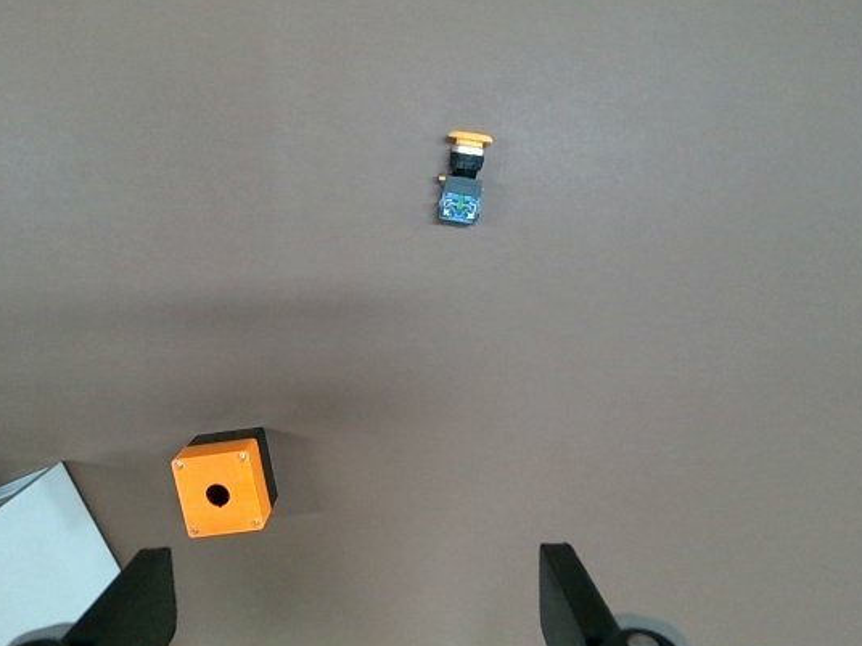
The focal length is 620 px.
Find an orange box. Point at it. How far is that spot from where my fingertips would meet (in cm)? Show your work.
Where the fingertips would meet: pixel (356, 556), depth ~ 16.4 cm
Orange box: pixel (224, 471), depth ~ 55.7 cm
Ahead = object depth - fingertip depth = 55.7 - 16.4 = 39.3 cm
Right of the fingertips ~ -14.4 cm
Down from the fingertips ~ 6.7 cm
Total distance = sqrt(ahead**2 + right**2 + down**2) = sqrt(39.3**2 + (-14.4)**2 + 6.7**2) = 42.4 cm
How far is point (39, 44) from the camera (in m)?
0.549
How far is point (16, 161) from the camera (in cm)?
57.0
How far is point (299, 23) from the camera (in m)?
0.540
